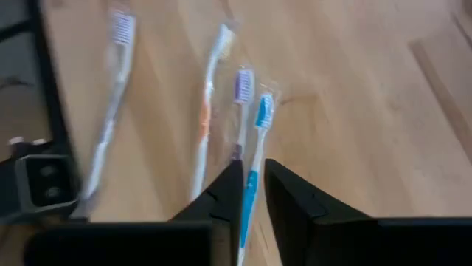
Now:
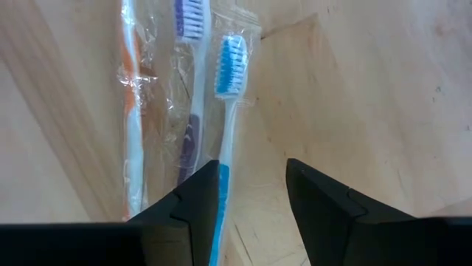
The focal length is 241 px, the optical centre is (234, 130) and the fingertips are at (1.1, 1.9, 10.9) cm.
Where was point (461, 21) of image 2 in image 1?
[404, 101]
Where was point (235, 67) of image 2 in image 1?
[267, 111]
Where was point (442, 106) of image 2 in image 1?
[397, 153]
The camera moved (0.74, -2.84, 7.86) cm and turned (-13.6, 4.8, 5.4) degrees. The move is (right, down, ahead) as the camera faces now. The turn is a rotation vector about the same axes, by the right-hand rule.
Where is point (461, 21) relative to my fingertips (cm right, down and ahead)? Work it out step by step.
Match in image 1: (404, 101)
Lens distortion: small
Corrected for the turn = (404, 101) rotated by (13.6, -4.8, -5.4) degrees = (379, 28)
Shift in x = 379 - 461 = -82 px
Pixels from centre = 379 - 234 = 145 px
Depth = (focal length · move right - pixels from centre · move ahead) / shift = (241 · 0.74 - 145 · 7.86) / (-82) = (178.34 - 1139.7) / (-82) = -961.36 / (-82) = 11.7 cm
Right of the camera = (x - centre x) · depth / focal length = (461 - 234) · 11.7 / 241 = 11.0 cm
Down from the camera = (y - centre y) · depth / focal length = (21 - 130) · 11.7 / 241 = -5.3 cm
From the fingertips = (right, down, depth) - fingertips = (11.0, -5.3, 11.7) - (1.1, 1.9, 10.9) = (9.9, -7.2, 0.8) cm
Would the fingertips close on that exact spot? no
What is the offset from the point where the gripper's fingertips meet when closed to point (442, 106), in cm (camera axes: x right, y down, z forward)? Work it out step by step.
Match in image 1: (397, 153)
Lens distortion: small
Corrected for the turn = (397, 153) rotated by (13.6, -4.8, -5.4) degrees = (370, 82)
Shift in x = 370 - 442 = -72 px
Pixels from centre = 370 - 234 = 136 px
Depth = (focal length · move right - pixels from centre · move ahead) / shift = (241 · 0.74 - 136 · 7.86) / (-72) = (178.34 - 1068.96) / (-72) = -890.62 / (-72) = 12.4 cm
Right of the camera = (x - centre x) · depth / focal length = (442 - 234) · 12.4 / 241 = 10.7 cm
Down from the camera = (y - centre y) · depth / focal length = (106 - 130) · 12.4 / 241 = -1.2 cm
From the fingertips = (right, down, depth) - fingertips = (10.7, -1.2, 12.4) - (1.1, 1.9, 10.9) = (9.6, -3.1, 1.5) cm
Would the fingertips close on that exact spot? no
